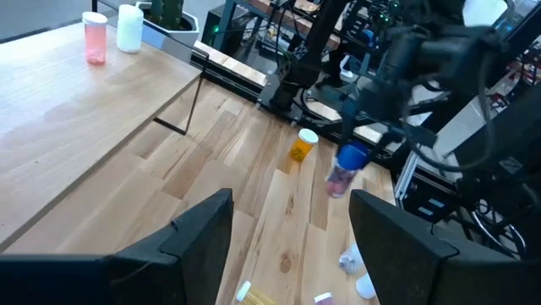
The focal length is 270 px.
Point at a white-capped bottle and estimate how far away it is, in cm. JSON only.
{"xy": [130, 13], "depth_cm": 39.4}
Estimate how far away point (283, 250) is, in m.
0.46
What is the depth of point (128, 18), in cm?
39.4
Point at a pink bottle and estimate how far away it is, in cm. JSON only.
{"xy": [95, 20], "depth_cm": 33.9}
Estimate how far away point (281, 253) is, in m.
0.46
